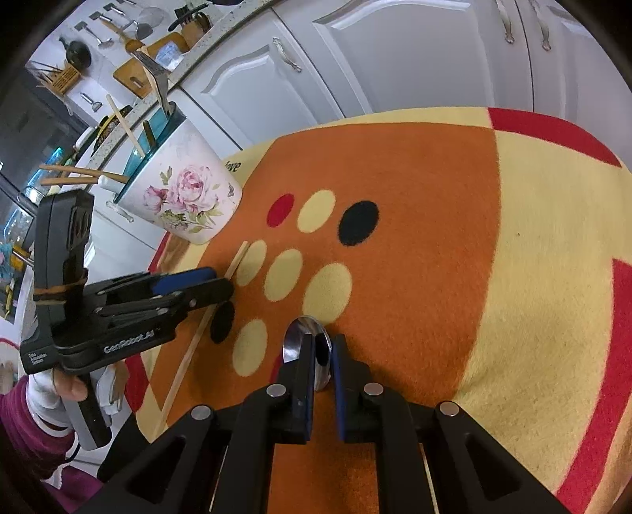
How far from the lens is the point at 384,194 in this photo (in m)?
0.156

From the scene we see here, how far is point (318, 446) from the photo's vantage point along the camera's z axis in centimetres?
10.7

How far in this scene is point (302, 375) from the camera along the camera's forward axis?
0.090 metres

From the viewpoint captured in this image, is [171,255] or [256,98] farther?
[256,98]

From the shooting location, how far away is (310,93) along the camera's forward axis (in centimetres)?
46.3

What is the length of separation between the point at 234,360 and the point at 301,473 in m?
0.091

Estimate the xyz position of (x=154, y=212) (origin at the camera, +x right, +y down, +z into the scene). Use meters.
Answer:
(-0.159, -0.066, 0.191)

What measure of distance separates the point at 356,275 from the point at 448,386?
0.079m

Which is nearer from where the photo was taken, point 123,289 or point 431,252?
point 431,252

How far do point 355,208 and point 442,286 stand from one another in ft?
0.268

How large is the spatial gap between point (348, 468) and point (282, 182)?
9.35 inches

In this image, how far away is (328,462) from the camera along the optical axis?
0.328 feet

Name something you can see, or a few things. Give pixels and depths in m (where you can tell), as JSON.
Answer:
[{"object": "glazed white ceramic pot", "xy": [186, 198], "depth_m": 0.197}, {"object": "tabletop", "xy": [533, 277]}]

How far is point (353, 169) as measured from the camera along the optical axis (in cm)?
18.3

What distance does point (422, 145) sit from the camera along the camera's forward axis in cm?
15.8

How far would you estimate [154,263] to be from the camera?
1.083 feet

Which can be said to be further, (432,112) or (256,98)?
(256,98)

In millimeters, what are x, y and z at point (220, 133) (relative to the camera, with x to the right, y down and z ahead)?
(-346, -516, 694)
